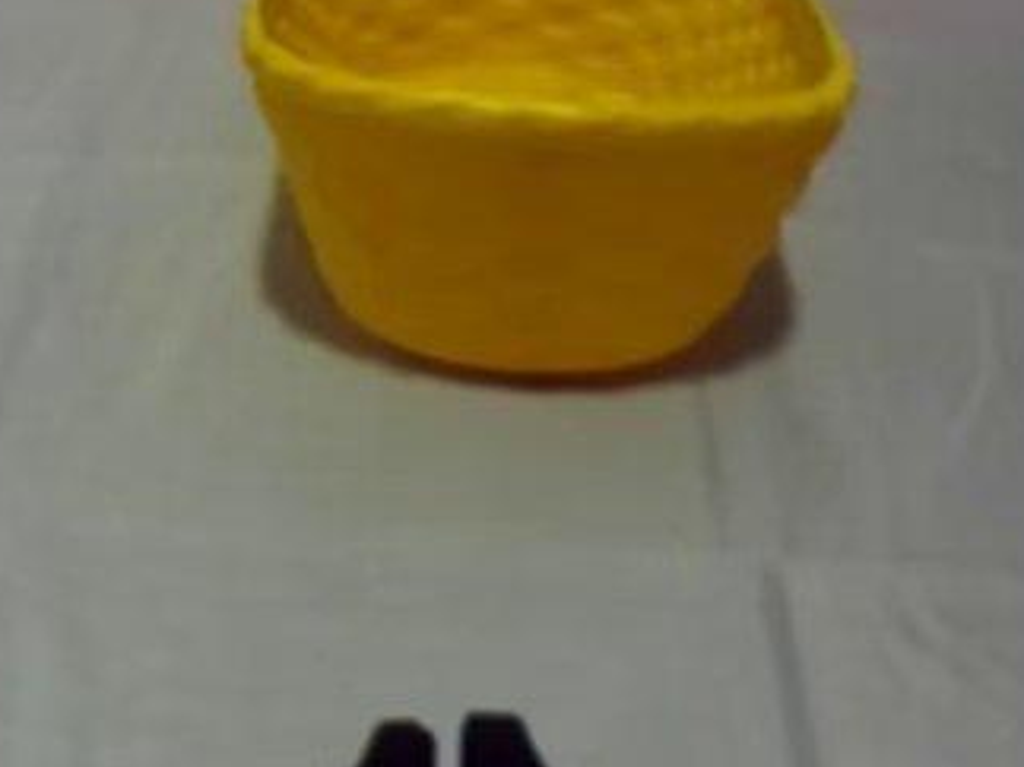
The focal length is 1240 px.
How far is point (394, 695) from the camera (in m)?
0.304
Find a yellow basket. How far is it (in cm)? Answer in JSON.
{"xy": [508, 109], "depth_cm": 29.4}
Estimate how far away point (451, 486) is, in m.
0.352
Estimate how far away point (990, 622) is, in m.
0.341
